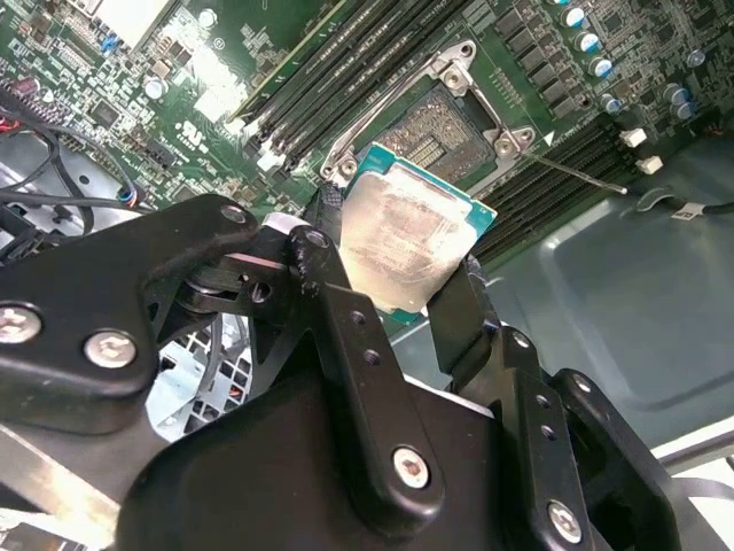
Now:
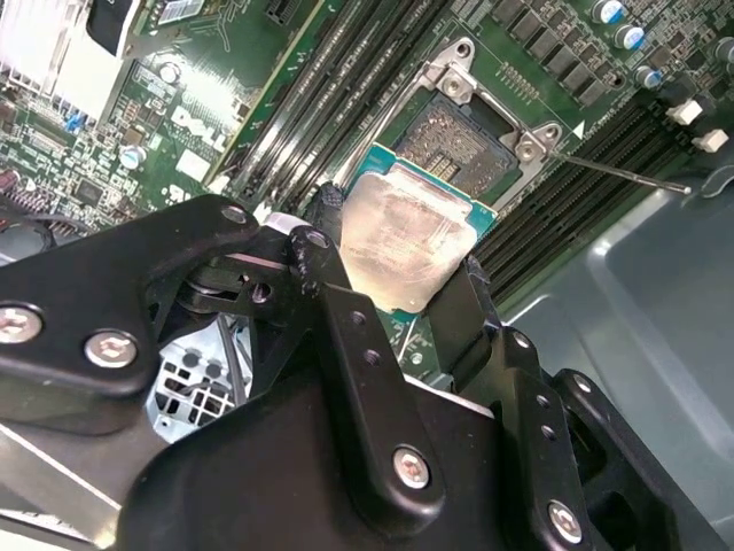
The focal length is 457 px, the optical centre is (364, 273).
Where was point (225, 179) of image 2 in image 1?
[240, 123]
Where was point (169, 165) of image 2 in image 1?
[188, 102]
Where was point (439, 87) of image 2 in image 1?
[441, 78]
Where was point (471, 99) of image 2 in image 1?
[466, 93]
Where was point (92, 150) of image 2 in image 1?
[117, 75]
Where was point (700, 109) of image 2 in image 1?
[645, 136]
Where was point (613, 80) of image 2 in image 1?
[582, 101]
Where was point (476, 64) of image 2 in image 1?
[474, 65]
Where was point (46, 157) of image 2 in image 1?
[70, 73]
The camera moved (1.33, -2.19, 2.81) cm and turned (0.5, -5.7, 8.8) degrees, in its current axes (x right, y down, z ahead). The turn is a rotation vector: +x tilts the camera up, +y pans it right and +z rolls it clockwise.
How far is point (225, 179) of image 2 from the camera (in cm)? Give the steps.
Match in image 1: (240, 123)
Lens distortion: small
Corrected for the turn = (240, 123) rotated by (-0.5, 5.7, -8.8) degrees = (267, 148)
Shift in x = 267 - 225 = 42 px
Pixels from centre = 267 - 364 = -97 px
Depth = (focal length × move right - pixels from centre × move ahead) / shift = (457 × 1.33 - (-97) × 2.81) / 42 = (607.81 - (-272.57)) / 42 = 880.38 / 42 = 21.0 cm
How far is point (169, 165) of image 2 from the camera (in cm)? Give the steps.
Match in image 1: (188, 102)
Lens distortion: small
Corrected for the turn = (188, 102) rotated by (-0.5, 5.7, -8.8) degrees = (216, 137)
Shift in x = 216 - 169 = 47 px
Pixels from centre = 216 - 364 = -148 px
Depth = (focal length × move right - pixels from centre × move ahead) / shift = (457 × 1.33 - (-148) × 2.81) / 47 = (607.81 - (-415.88)) / 47 = 1023.69 / 47 = 21.8 cm
